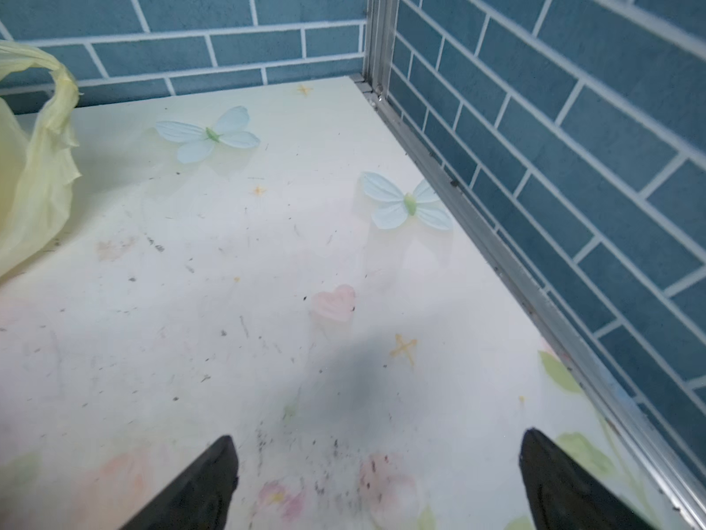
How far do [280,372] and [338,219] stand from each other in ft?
0.497

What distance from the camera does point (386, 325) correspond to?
0.812 ft

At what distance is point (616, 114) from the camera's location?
223 mm

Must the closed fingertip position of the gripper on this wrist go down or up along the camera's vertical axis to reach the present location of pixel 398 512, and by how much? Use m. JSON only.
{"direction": "down", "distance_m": 0.090}

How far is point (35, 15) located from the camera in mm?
335

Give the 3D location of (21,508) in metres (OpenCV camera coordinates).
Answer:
(-0.187, 0.129, 0.176)

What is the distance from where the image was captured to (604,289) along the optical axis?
265 mm

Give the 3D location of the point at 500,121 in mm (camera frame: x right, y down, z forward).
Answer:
(166, -149, 329)

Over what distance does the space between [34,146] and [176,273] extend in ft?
0.458

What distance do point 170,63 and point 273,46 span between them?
0.439 feet

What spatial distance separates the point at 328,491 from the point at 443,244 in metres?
0.219

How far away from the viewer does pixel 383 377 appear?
0.224 m

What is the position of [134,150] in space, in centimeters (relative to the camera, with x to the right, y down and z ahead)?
(-24.0, -11.7, 34.7)

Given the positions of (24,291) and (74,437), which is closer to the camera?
(74,437)

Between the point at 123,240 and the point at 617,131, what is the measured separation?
42.4cm

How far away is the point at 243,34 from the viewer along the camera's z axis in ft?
1.347

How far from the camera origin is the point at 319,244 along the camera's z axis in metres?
0.291

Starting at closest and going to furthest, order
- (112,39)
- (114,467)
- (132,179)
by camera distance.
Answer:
(114,467) → (132,179) → (112,39)

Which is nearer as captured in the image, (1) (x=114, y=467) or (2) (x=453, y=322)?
(1) (x=114, y=467)

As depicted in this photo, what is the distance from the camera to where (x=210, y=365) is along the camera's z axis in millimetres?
224

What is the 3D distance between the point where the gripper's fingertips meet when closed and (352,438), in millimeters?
122

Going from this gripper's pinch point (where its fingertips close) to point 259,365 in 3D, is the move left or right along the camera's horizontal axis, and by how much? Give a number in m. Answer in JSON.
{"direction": "left", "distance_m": 0.076}

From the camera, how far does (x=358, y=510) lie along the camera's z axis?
0.179 meters

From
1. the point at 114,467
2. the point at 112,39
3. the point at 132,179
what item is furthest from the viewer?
the point at 112,39

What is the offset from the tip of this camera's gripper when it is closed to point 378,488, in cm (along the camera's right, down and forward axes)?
(1.0, 8.0, 9.2)

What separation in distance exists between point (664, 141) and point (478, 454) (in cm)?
24.3

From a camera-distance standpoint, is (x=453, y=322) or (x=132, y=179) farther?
(x=132, y=179)
